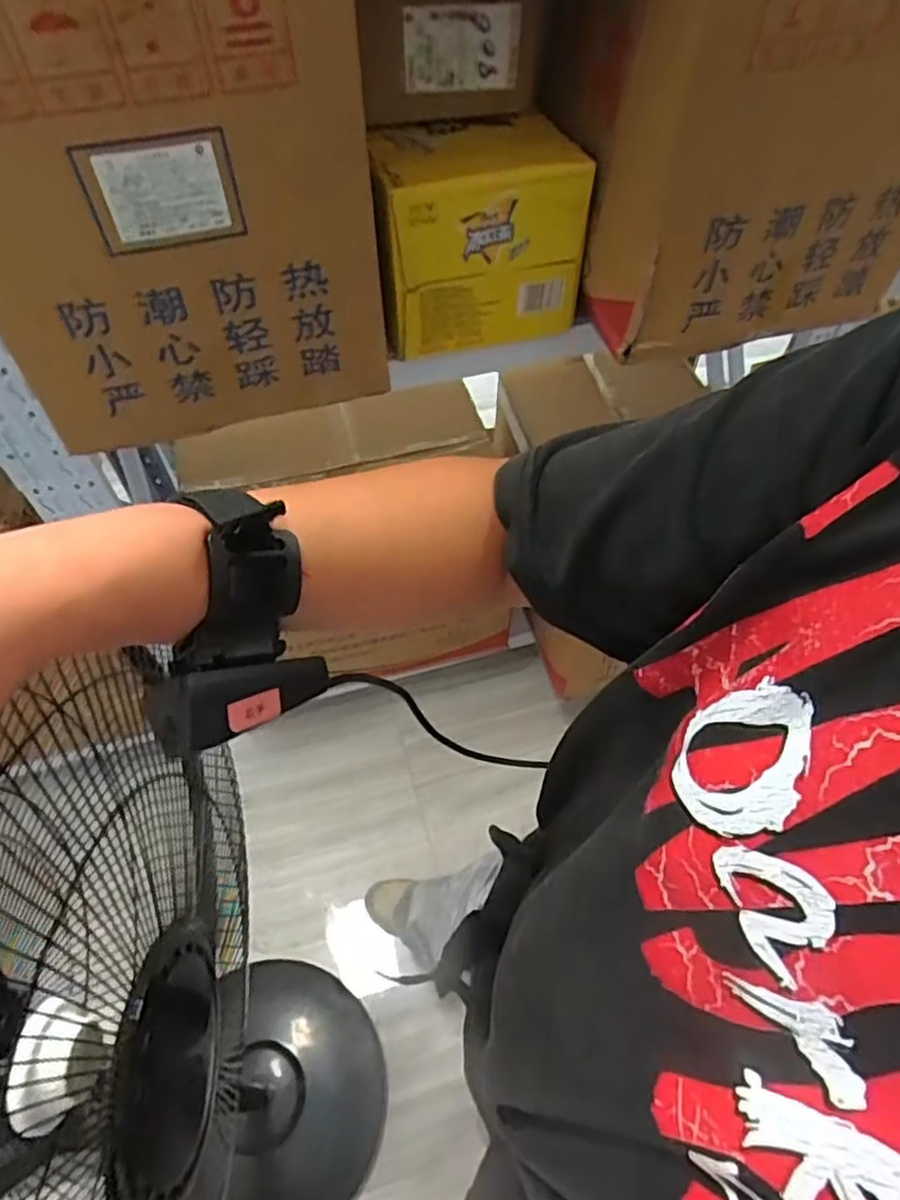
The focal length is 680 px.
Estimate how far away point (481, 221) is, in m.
0.771
